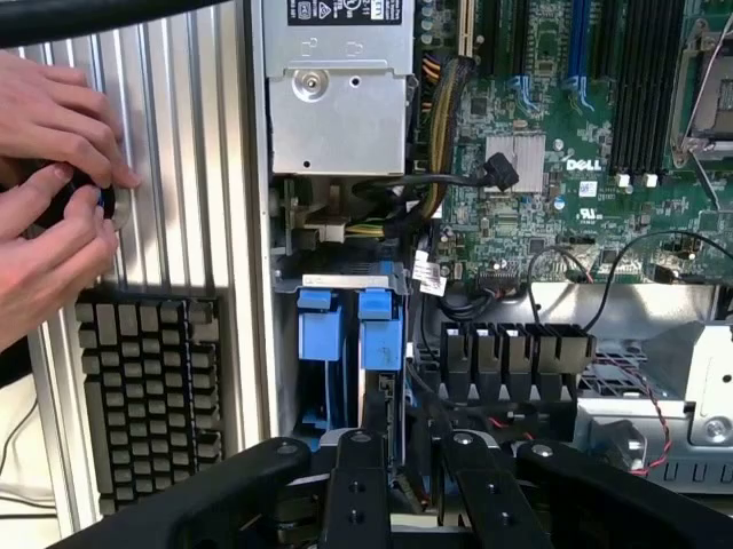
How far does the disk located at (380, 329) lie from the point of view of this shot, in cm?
In camera coordinates, the disk located at (380, 329) has a depth of 23.7 cm.
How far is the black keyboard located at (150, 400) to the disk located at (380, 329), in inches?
The black keyboard located at (150, 400) and the disk located at (380, 329) sit about 10.4 in from each other.
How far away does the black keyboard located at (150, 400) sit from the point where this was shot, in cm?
Relative to the camera, the black keyboard located at (150, 400) sits at a depth of 39.3 cm.
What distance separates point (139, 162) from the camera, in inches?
Relative to the camera, point (139, 162) sits at a depth of 15.1 in.
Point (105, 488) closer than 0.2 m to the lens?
no
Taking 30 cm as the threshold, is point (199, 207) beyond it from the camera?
yes
